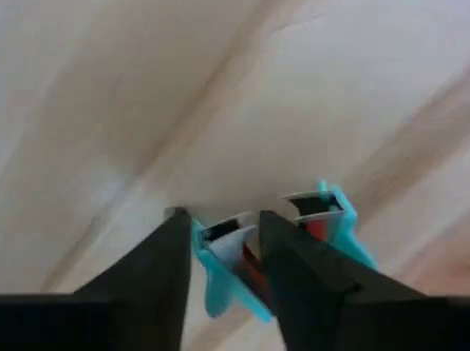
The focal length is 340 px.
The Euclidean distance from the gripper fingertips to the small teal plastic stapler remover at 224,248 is 0.8 cm.
